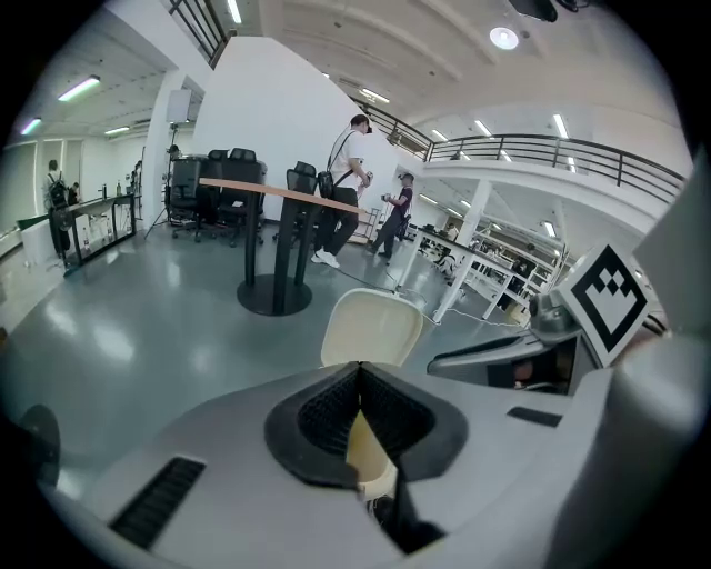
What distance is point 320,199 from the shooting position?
22.69 inches

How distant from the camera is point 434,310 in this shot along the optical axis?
1730mm

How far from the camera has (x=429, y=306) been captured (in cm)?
178.9

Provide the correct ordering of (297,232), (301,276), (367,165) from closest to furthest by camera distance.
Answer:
1. (301,276)
2. (297,232)
3. (367,165)

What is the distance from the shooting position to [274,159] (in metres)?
2.18

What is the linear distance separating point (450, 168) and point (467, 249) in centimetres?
371.2

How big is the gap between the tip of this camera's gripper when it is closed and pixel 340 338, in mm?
245

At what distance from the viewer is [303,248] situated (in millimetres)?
1221

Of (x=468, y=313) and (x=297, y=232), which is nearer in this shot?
(x=468, y=313)

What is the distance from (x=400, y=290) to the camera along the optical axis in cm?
192.6

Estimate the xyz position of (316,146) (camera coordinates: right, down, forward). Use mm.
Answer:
(-683, -2323, 2305)

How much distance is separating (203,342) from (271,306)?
0.46 metres

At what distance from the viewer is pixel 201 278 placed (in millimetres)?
1024

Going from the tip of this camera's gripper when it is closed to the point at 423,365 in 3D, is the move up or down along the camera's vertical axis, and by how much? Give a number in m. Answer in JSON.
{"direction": "down", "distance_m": 0.471}

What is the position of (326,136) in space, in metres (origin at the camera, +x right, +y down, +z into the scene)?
(-0.520, -2.511, 2.268)

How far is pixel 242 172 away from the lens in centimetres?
162.7

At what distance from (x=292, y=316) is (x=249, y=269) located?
0.48m

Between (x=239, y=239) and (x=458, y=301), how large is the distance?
9.998 ft

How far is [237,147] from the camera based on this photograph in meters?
1.87

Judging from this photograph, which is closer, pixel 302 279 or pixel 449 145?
pixel 302 279

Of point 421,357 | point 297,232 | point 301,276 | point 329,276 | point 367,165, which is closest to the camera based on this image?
point 421,357

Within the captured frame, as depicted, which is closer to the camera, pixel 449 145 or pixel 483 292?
pixel 483 292

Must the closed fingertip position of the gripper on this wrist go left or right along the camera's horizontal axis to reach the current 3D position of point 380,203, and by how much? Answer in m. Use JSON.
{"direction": "right", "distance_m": 0.468}

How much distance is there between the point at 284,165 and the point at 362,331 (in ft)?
10.07

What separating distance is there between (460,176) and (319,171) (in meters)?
3.23

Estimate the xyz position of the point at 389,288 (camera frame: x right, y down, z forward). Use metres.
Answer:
(0.364, 0.042, 1.861)

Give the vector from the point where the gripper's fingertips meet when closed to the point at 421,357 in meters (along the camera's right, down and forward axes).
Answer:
(0.434, 0.444, 0.945)
